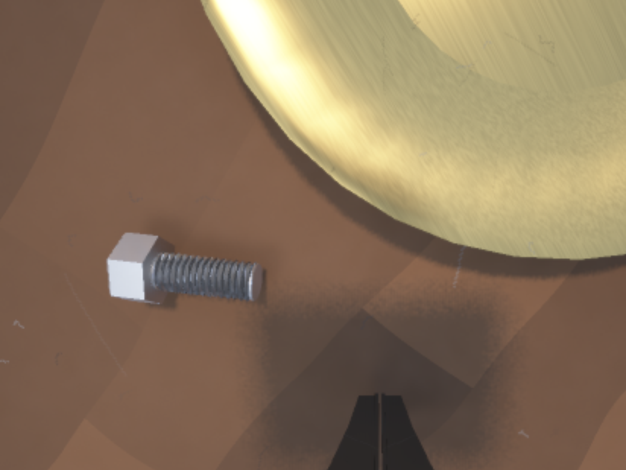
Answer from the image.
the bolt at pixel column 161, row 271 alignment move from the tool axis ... Left: 0.053m / up: 0.041m
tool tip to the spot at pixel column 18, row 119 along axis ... 0.011m
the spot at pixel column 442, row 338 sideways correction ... Right: 0.017m
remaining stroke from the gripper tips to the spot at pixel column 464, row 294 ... 0.007m
